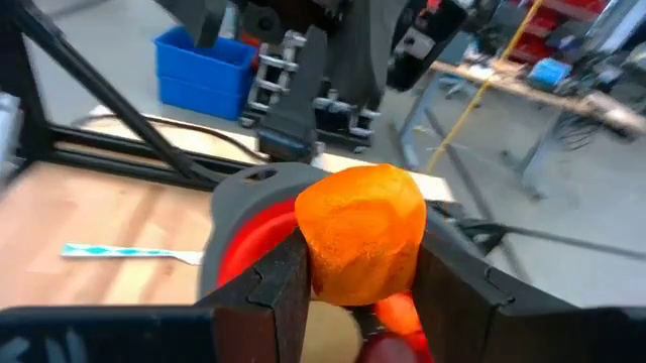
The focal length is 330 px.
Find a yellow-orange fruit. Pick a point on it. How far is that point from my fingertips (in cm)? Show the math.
Where the fingertips would meet: pixel (355, 238), depth: about 10.9 cm
Yellow-orange fruit: pixel (359, 210), depth: about 8.7 cm
Ahead = object depth - fingertip depth = 8.7 - 10.9 = -2.2 cm
Right of the fingertips: about -0.1 cm
Down from the fingertips: about -1.1 cm
Straight-line distance = sqrt(ahead^2 + right^2 + down^2) = sqrt((-2.2)^2 + (-0.1)^2 + (-1.1)^2) = 2.5 cm
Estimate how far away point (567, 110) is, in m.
2.112
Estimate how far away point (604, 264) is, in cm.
217.1
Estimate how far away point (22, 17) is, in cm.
35.9
